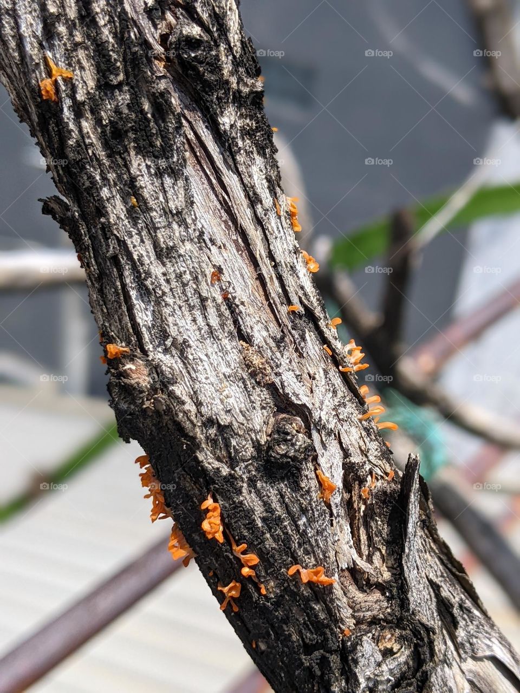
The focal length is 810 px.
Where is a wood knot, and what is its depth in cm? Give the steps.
Location: (286, 445)
Edge pixels: (281, 477), (290, 416)
Size in the image = √((290 - 281)² + (477 - 416)²) = 62 px
Actual size ≈ 1.2 cm
Depth = focal length · actual size / size in the image = 810 · 1.2 / 62 = 15.7 cm
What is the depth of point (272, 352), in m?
0.159
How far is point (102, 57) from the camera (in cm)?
14.7
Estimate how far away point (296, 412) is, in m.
0.159
